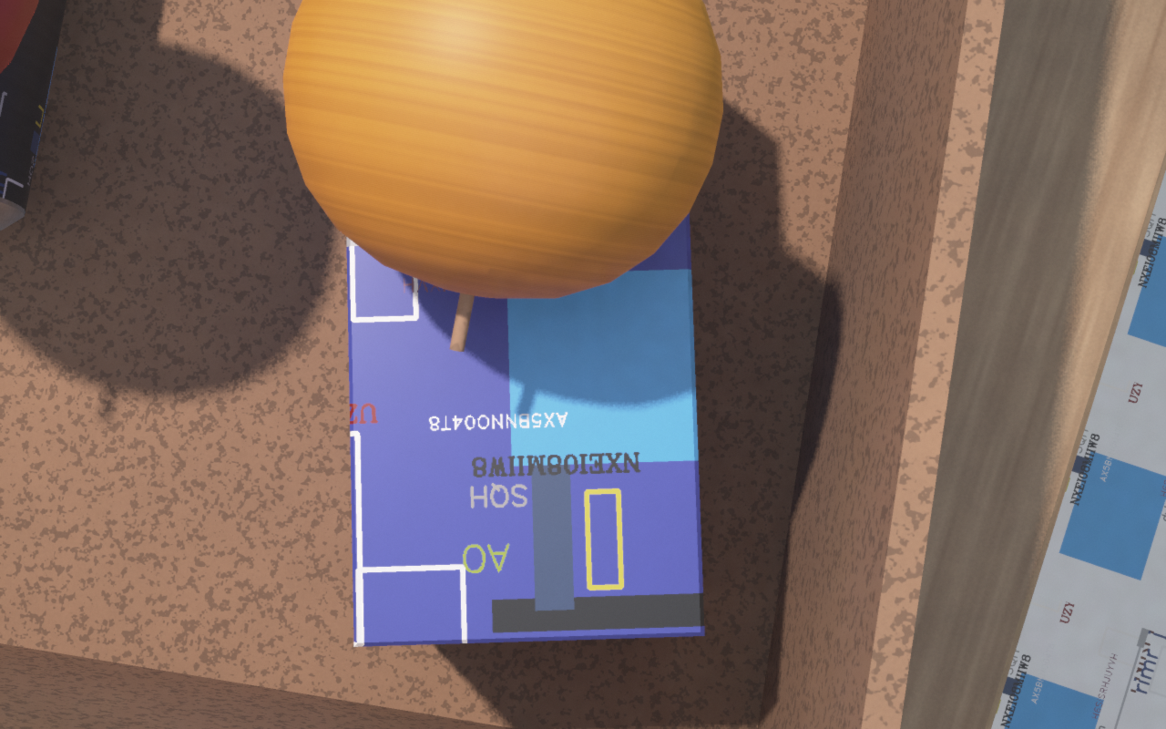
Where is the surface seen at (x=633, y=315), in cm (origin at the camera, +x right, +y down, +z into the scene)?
(1.0, -0.9, 28.7)

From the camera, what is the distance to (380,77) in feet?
0.726

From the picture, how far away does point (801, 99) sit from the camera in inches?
14.58

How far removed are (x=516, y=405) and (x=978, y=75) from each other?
102 millimetres

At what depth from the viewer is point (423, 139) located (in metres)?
0.221

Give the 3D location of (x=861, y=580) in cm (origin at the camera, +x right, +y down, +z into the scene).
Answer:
(4.8, 3.7, 26.3)

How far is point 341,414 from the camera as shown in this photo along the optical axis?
1.194ft

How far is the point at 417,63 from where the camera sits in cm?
21.9

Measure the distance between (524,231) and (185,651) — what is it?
18.0 centimetres

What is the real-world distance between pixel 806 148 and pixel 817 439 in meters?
0.076

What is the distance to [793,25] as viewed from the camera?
372 millimetres

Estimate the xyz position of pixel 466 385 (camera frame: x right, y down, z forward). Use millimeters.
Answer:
(-22, 4, 286)

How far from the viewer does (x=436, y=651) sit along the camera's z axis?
0.360 m

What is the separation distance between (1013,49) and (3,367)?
258 mm

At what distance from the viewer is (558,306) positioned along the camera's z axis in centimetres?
28.7

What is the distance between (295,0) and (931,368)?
19.9 centimetres

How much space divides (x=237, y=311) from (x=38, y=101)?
66mm

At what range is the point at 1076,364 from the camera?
368 mm
